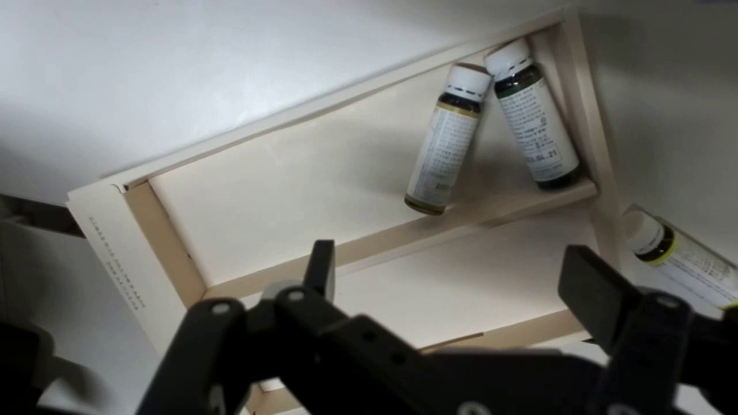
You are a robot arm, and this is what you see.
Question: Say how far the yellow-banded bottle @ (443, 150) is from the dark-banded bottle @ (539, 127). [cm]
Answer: 4.8 centimeters

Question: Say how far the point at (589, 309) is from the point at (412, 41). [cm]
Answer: 15.9 centimeters

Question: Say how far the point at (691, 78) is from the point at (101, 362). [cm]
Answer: 41.5 centimeters

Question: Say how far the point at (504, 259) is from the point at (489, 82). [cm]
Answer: 10.6 centimeters

